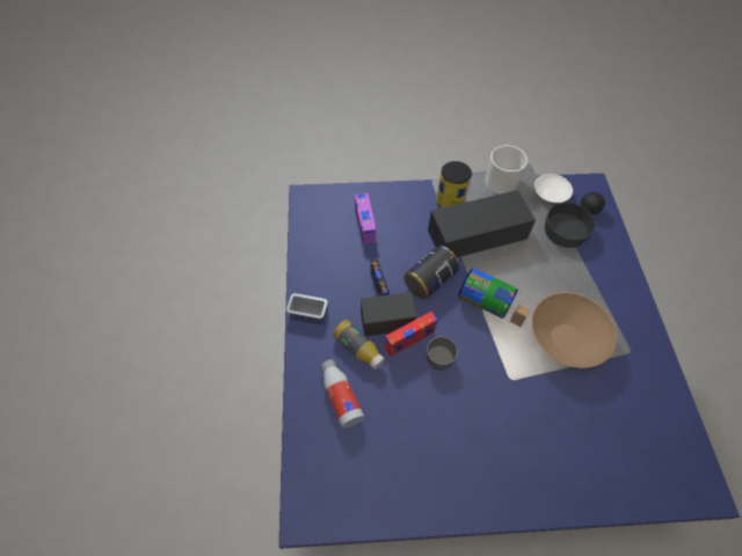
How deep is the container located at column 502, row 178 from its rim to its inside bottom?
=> 8.3 cm.
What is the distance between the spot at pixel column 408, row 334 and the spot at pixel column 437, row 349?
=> 8.9 cm.
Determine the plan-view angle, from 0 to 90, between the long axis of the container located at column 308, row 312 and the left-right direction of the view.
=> 12°.
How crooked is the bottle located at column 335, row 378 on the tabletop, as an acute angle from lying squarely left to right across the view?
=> 65°.
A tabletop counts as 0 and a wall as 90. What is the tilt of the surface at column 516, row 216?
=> 0°.
